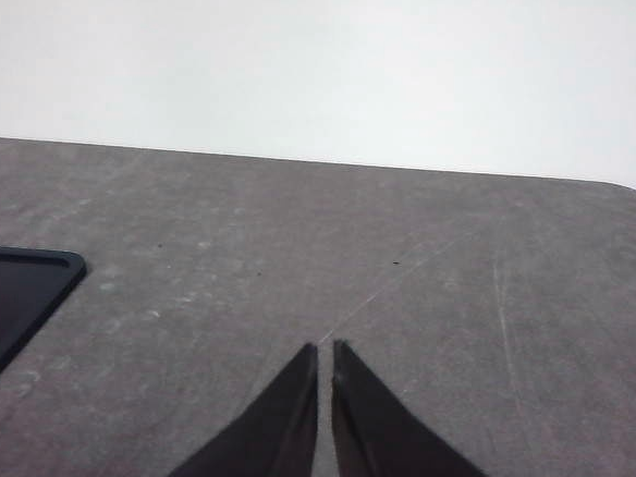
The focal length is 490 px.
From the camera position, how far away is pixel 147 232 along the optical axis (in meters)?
0.494

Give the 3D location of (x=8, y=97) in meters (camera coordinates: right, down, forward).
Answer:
(-0.441, -0.201, 0.711)

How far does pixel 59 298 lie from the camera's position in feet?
1.247

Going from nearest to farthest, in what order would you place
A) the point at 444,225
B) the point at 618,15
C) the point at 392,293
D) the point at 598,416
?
the point at 598,416 < the point at 392,293 < the point at 444,225 < the point at 618,15

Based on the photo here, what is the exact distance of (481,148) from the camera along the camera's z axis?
28.01 inches

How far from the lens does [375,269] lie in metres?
0.458

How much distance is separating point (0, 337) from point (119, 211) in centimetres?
21.8

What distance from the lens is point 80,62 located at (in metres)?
0.684

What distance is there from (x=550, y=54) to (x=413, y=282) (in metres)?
0.414

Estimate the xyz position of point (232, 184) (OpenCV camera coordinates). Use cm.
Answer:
(-10.8, -6.8, 62.4)

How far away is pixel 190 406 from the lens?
0.297m

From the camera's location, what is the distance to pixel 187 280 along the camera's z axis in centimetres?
42.0

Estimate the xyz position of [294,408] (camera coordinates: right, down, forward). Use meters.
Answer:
(-0.004, 0.031, 0.089)

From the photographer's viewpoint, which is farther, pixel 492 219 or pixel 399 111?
pixel 399 111

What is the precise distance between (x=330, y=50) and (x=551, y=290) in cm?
41.6

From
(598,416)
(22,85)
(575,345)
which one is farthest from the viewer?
(22,85)

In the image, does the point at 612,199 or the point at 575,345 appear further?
the point at 612,199

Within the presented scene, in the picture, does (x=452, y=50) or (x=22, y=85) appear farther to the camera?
(x=22, y=85)

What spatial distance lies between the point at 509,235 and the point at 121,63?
1.813ft

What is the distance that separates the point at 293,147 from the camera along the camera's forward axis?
724mm

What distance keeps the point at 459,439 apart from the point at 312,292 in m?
0.172

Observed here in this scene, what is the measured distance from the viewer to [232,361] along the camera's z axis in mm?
335

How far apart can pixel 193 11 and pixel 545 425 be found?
2.014 ft
